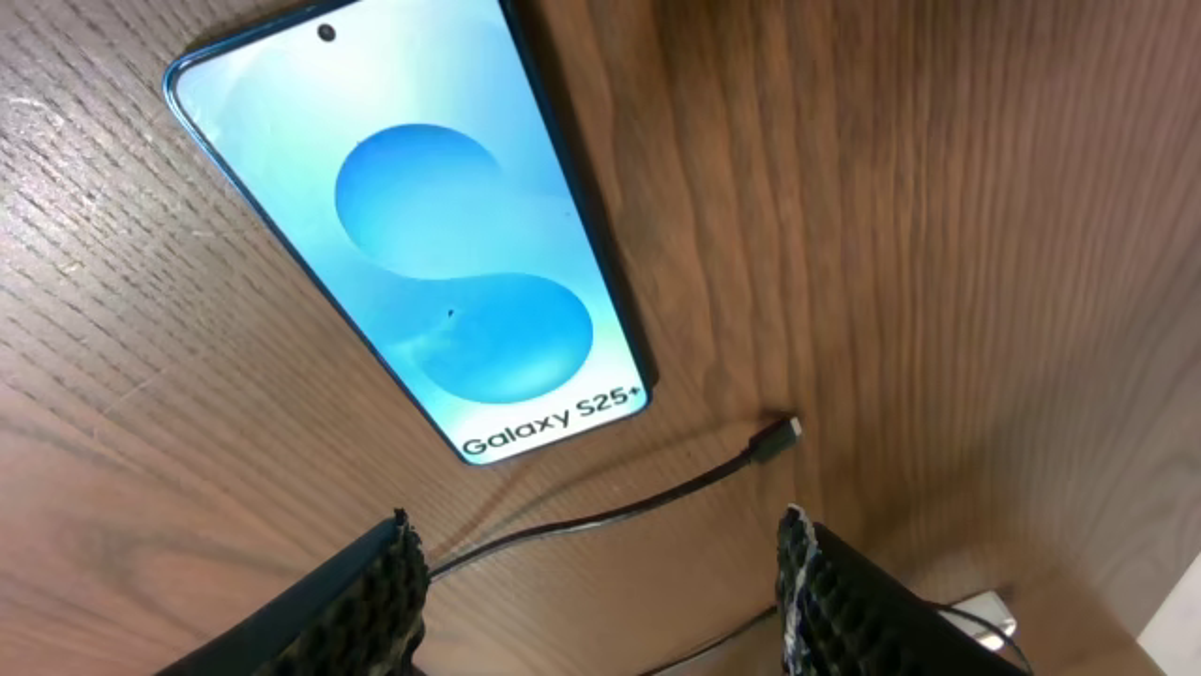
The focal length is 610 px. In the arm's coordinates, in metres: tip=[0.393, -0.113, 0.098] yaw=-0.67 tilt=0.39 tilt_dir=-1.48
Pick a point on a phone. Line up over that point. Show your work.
Phone: at (361, 109)
Where the gripper would land: (503, 226)
Gap right in the image ≈ -0.029 m
Gap up in the image ≈ 0.035 m
Image right, in the arm's axes = (cos(yaw), sin(yaw)) = (cos(-0.67), sin(-0.67)) = (0.784, -0.621)
Image up, in the arm's axes = (-sin(yaw), cos(yaw)) = (0.621, 0.784)
Move = gap right × image right + gap up × image up = -0.029 × (0.784, -0.621) + 0.035 × (0.621, 0.784) = (-0.001, 0.045) m
Goal = tip + move = (0.393, -0.113) + (-0.001, 0.045) = (0.392, -0.068) m
Length of the move = √((-0.001)² + 0.045²) = 0.045 m
Lined up to begin with (within 0.02 m)? 0.045 ≥ 0.02, so no
